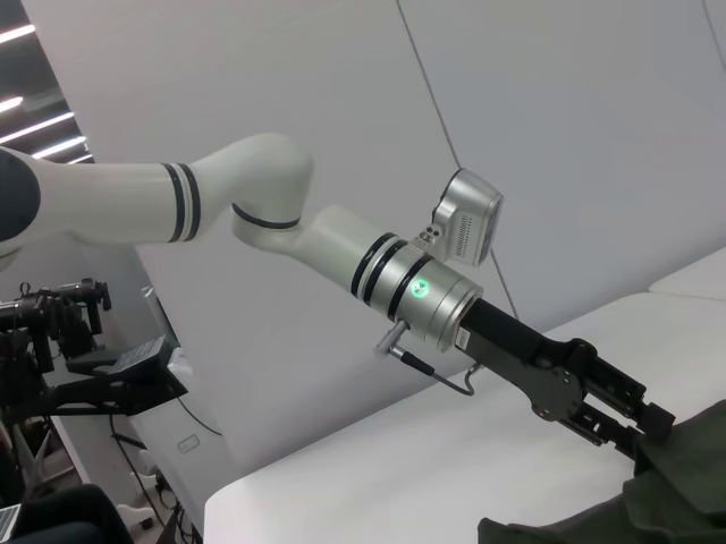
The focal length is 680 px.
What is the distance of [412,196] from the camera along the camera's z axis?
859 millimetres

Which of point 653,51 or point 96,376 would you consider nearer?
point 653,51

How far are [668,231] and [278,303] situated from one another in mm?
535

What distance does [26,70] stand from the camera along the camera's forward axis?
503.5 centimetres

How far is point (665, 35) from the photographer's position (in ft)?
2.977

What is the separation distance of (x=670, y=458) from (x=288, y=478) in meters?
0.443

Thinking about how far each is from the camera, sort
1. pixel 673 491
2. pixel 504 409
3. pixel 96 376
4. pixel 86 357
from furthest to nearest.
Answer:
pixel 86 357 → pixel 96 376 → pixel 504 409 → pixel 673 491

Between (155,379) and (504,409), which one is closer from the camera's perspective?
(504,409)

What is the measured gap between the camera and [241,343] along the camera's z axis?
83.0 cm

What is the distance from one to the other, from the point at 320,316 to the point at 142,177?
0.394 meters

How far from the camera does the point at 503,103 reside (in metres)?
0.872

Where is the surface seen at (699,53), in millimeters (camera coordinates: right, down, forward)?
(437, -293, 920)

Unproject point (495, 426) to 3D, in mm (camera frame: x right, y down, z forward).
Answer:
(124, 151, 683)

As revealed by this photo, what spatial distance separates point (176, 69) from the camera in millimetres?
784

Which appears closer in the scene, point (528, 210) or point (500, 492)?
point (500, 492)

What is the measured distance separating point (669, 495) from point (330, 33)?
24.42 inches

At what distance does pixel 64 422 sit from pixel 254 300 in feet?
9.224

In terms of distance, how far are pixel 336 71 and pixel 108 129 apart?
0.269 m

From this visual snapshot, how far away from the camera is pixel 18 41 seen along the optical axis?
4.889 metres

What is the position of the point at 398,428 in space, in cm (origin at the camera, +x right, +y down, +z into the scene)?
(3.3, 17.5, 78.1)

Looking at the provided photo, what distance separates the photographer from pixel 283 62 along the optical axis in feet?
2.651

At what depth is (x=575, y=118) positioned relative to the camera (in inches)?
35.22

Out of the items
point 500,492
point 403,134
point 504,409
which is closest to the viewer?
point 500,492
